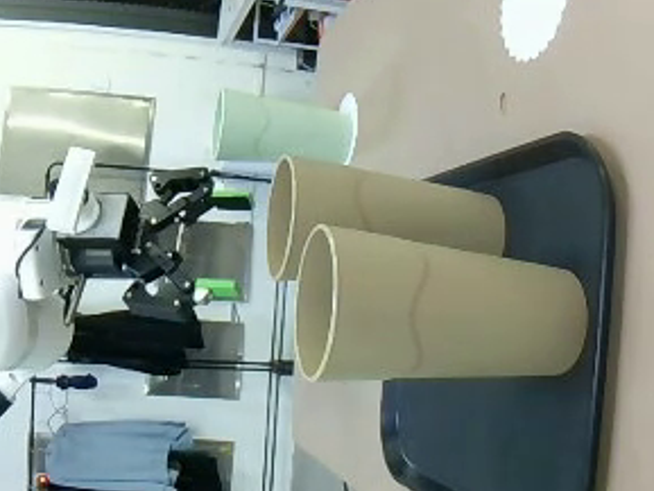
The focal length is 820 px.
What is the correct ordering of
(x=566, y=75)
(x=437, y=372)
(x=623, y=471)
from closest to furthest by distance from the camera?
(x=623, y=471) → (x=437, y=372) → (x=566, y=75)

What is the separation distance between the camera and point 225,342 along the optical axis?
424.2 cm

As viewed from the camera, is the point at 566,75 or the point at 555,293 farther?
the point at 566,75

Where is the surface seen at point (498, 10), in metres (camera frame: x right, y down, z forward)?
(0.133, -0.188, 0.621)

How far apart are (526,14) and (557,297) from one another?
0.751 feet

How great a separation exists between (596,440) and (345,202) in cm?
22.2

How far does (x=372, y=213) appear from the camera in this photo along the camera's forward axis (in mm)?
548

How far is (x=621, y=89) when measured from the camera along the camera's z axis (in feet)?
1.49

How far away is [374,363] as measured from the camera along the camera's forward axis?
1.414 feet

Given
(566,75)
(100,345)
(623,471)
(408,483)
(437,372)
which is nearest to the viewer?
(623,471)

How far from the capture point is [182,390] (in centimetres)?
420.2

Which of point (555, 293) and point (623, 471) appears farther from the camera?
point (555, 293)

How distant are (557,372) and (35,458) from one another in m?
4.02

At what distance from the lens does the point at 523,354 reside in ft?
1.50

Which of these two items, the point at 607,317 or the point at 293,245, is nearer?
the point at 607,317

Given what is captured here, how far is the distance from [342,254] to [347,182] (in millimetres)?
139

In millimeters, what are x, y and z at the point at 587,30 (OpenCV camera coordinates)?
(163, -140, 495)

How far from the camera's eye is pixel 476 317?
0.44m

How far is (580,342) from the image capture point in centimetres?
46.4

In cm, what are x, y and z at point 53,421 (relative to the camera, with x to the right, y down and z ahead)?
(-143.1, 88.7, 404.0)

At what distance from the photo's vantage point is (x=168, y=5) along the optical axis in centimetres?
448.7

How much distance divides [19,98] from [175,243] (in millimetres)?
3707

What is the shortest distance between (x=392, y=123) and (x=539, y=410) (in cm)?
41.6
